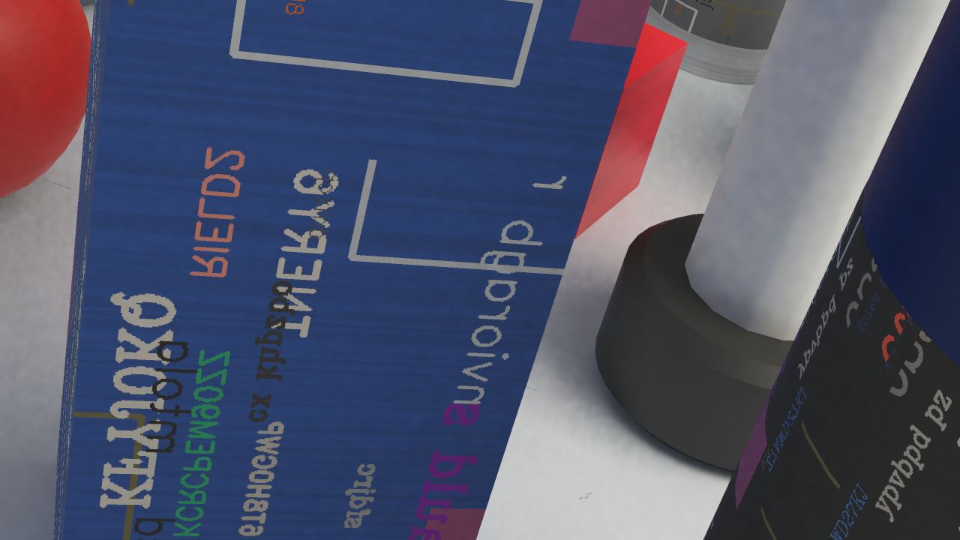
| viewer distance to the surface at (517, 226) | 21 cm. |
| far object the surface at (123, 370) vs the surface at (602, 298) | The surface at (602, 298). |
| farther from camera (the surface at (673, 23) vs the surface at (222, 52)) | The surface at (673, 23). |
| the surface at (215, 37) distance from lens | 18 cm. |
